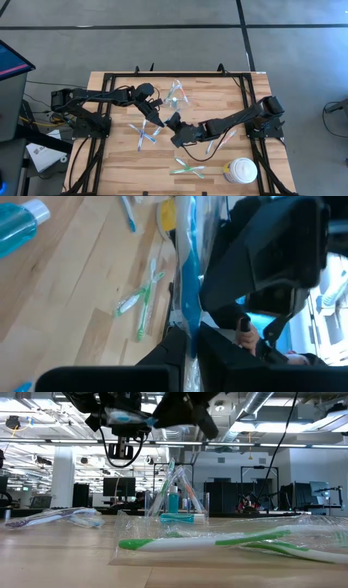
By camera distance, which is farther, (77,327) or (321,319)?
(321,319)

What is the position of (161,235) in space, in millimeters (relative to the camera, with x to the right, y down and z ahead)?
(-38, -163, 476)

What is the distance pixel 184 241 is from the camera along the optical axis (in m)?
0.083

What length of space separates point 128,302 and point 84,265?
0.109 m

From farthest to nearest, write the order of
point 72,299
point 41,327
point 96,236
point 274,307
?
1. point 96,236
2. point 72,299
3. point 41,327
4. point 274,307

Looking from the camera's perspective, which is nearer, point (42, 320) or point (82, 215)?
point (42, 320)

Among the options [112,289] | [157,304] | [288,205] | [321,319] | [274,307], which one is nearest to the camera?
[288,205]

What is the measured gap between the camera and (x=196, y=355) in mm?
91

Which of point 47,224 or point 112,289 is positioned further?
point 112,289

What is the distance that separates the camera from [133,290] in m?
0.362

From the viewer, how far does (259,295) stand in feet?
0.560

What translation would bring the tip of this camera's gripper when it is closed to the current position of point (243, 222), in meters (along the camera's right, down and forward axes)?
(0.046, -0.079, 0.034)

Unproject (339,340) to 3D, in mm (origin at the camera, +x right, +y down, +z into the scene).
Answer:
(2654, 714, 2814)

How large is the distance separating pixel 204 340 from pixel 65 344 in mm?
220

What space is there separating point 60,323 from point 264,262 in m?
0.240

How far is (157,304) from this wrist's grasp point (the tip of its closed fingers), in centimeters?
34.4

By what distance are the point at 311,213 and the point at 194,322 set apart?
8.3 centimetres

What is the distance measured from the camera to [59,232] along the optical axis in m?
0.225

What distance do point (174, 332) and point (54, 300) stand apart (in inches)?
7.86

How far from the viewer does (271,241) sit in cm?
9.8

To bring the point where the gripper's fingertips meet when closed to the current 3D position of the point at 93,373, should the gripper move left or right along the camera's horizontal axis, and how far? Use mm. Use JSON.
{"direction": "left", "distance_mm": 26}

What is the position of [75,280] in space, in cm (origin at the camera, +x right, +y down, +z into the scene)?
(-14.0, -2.1, 24.5)

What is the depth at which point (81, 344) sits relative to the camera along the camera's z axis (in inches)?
9.82

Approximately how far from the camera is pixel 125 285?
1.121 feet

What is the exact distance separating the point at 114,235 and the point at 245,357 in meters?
0.316

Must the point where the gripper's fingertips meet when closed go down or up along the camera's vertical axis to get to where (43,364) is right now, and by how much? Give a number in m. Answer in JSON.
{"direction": "down", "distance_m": 0.061}

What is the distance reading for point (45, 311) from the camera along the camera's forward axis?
0.681ft
